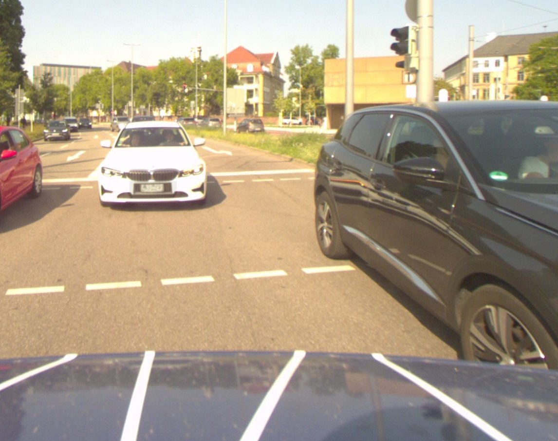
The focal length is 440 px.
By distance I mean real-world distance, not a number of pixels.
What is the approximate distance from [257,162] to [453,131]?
11868 mm

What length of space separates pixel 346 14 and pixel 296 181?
6.75 metres

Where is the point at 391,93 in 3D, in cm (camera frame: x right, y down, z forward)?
(1080, -1293, 4810)

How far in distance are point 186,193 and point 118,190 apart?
126 centimetres

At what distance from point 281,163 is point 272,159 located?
4.50 ft

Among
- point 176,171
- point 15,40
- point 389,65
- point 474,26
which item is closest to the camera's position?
point 176,171

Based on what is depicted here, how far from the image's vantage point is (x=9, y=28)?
35.5 m

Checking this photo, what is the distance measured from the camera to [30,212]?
23.6 ft

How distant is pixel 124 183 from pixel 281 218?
8.53 feet

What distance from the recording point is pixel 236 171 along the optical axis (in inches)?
518

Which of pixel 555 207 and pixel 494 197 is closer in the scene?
pixel 555 207

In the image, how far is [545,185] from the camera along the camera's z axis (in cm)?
416

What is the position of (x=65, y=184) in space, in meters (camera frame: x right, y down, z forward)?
(-5.24, -0.74, 10.12)

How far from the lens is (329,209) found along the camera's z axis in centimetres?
473

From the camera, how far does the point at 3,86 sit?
2232cm

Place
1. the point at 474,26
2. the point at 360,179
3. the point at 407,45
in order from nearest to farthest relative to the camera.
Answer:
the point at 360,179, the point at 407,45, the point at 474,26

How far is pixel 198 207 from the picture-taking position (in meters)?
8.18

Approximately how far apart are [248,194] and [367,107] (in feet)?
148

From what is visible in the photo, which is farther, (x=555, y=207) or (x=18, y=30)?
(x=18, y=30)

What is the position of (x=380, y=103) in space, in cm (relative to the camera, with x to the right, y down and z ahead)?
(1052, -1297, 5231)

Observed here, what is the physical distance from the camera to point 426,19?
876 centimetres

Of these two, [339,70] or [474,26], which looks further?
[339,70]

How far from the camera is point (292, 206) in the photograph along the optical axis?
859cm
